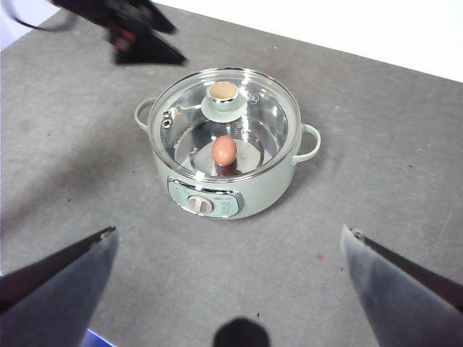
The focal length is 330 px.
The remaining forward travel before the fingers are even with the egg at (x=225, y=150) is 15.9 in.
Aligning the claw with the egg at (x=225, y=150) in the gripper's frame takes 0.7 in left and 3.5 in down.
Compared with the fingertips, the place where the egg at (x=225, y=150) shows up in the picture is higher.
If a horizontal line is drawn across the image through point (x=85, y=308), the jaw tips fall above it.
